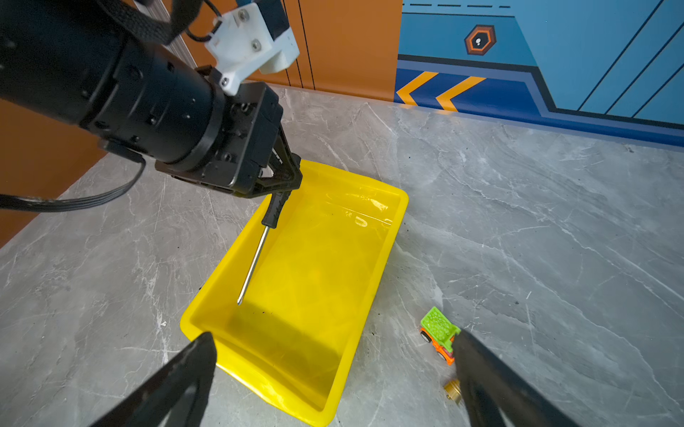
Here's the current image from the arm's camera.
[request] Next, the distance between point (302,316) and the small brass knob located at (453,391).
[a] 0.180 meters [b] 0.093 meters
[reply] a
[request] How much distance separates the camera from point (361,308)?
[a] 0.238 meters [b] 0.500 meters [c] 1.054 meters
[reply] a
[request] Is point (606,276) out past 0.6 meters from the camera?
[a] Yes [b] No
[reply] b
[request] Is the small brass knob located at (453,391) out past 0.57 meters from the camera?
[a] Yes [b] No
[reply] b
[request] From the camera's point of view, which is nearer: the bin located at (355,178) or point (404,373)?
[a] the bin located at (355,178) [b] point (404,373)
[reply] b
